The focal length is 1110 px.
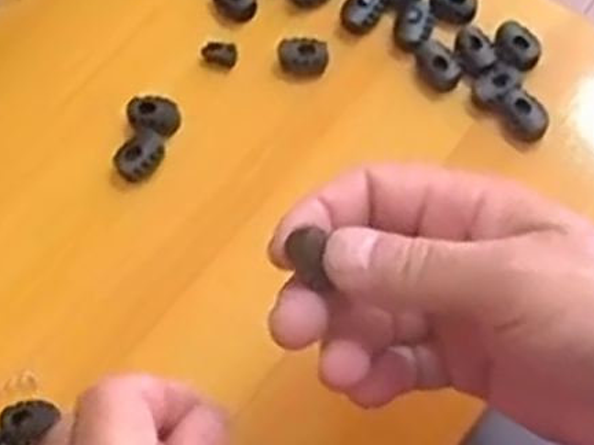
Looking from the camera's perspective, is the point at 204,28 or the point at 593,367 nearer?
the point at 593,367

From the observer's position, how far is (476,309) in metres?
0.323

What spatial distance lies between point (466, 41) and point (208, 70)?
0.115 metres

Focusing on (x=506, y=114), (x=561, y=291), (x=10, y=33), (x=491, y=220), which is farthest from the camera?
(x=10, y=33)

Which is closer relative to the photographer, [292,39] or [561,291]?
[561,291]

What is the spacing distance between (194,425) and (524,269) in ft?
0.376

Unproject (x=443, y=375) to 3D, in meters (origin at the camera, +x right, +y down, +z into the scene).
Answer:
(0.051, 0.053, 0.383)

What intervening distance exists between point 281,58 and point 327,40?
0.90 inches

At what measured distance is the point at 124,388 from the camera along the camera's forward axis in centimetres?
33.1

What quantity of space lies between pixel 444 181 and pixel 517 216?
0.089ft

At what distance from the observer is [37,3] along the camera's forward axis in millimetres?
516

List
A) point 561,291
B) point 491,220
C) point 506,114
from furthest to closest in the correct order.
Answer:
point 506,114 → point 491,220 → point 561,291

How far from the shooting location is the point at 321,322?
0.343 meters

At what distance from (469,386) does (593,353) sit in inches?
3.02

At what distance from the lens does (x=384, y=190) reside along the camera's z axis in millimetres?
359

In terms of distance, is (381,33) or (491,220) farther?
(381,33)

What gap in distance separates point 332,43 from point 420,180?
0.150 m

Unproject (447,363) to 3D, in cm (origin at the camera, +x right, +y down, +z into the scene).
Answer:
(5.2, 4.9, 38.1)

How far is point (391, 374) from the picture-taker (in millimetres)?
372

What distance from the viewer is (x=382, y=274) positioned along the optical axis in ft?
1.088

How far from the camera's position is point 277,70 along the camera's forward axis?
0.491m

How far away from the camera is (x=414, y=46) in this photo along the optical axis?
475 mm

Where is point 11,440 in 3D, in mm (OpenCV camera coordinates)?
(-107, 82, 431)
